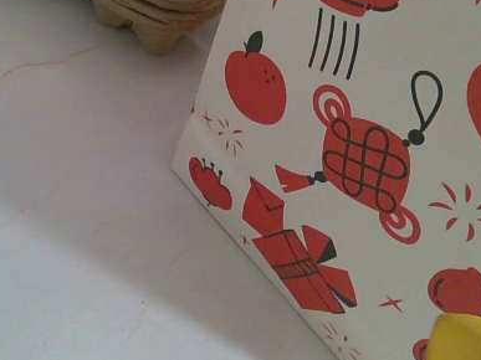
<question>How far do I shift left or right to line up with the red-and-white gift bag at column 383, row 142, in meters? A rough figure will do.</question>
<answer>right: 0.06 m</answer>
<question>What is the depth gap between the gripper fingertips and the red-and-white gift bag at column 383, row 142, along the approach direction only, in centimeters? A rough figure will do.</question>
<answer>9 cm</answer>
